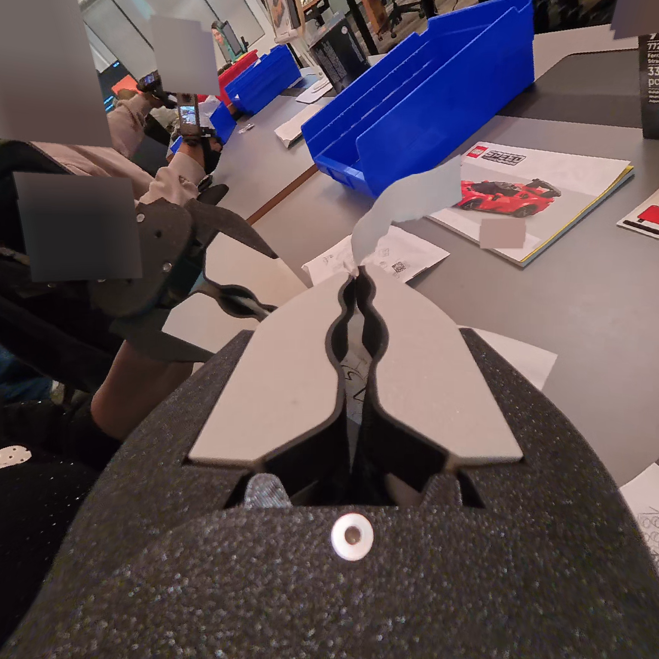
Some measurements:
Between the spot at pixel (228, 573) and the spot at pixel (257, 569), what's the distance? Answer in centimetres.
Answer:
about 0.4 centimetres
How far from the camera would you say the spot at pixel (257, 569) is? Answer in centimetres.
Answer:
about 5.1 centimetres
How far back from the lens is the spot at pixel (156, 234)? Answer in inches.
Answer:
about 8.0 inches
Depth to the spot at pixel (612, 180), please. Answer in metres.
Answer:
about 0.263 metres
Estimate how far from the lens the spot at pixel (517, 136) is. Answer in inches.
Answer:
about 14.9 inches
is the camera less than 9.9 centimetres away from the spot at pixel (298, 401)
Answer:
yep
